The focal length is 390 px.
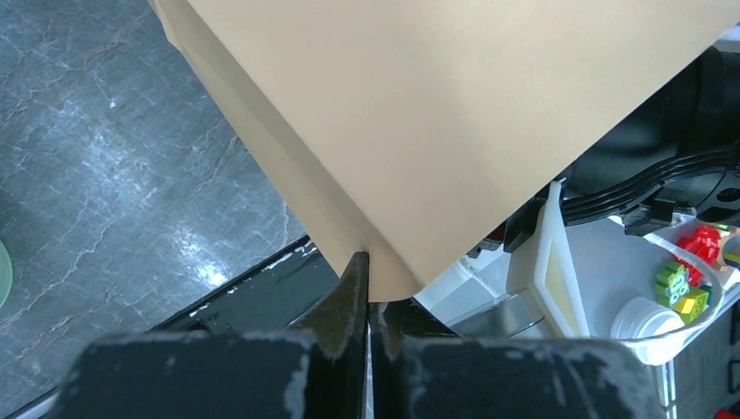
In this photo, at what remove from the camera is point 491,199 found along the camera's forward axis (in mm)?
117

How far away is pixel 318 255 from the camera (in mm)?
364

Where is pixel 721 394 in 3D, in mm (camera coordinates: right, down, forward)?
(2731, 1435, 2982)

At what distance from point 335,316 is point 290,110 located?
2.75 inches

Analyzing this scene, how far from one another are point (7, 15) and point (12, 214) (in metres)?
0.125

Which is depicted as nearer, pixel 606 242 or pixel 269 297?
pixel 269 297

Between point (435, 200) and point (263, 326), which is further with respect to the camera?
point (263, 326)

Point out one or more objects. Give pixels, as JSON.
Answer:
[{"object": "paper bag", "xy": [456, 112]}]

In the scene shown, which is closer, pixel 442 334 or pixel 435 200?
pixel 442 334

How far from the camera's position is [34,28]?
0.798 feet

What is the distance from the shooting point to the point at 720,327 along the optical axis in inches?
104.91

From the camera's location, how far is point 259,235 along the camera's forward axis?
0.337m

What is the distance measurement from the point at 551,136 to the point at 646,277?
2.072 feet

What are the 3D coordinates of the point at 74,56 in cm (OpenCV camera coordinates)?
(-19.2, -9.9, 25.4)

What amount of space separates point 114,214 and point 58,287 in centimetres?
6.7

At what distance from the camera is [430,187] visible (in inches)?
4.67

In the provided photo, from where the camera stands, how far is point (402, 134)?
0.120 meters

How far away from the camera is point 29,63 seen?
24.6cm
